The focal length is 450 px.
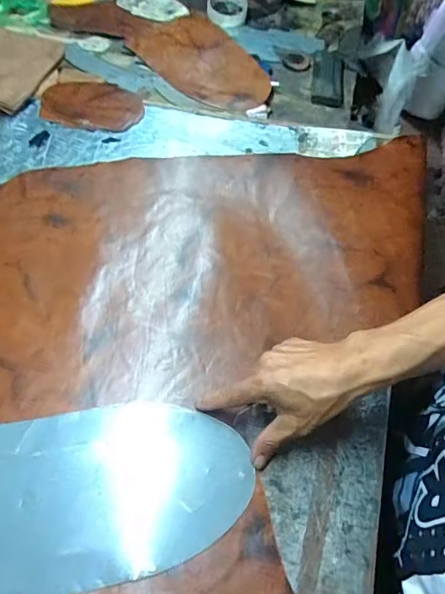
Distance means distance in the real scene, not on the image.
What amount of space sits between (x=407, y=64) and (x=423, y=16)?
1522 mm

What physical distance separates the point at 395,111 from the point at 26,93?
32.82 inches

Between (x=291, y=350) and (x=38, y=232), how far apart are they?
0.37 metres

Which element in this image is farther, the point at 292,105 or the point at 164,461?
the point at 292,105

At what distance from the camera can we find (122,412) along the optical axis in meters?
0.45

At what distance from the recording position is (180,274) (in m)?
0.55

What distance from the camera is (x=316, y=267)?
1.808 ft

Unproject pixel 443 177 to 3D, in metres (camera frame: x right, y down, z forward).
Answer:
(0.976, -0.528, 1.983)

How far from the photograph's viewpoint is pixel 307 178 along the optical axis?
62.5 cm

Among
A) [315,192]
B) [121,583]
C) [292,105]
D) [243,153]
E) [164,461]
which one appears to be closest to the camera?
[121,583]

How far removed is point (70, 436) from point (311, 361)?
0.24 metres

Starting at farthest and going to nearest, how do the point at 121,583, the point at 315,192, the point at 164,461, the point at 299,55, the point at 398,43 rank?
the point at 398,43
the point at 299,55
the point at 315,192
the point at 164,461
the point at 121,583

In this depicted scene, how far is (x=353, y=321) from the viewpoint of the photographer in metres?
0.51

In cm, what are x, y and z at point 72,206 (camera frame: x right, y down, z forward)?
(-20.2, -12.2, 60.6)

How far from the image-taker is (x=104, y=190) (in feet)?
2.05

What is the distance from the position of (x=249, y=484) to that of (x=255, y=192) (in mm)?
377

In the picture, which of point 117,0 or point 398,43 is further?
point 398,43

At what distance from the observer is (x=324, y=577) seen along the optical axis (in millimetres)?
379

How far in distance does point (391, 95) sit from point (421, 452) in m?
0.96

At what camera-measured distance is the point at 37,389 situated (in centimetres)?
46.5

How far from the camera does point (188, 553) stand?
0.38m

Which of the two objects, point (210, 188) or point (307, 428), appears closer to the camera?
point (307, 428)

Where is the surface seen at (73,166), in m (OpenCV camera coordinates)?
(-0.218, -0.191, 0.658)
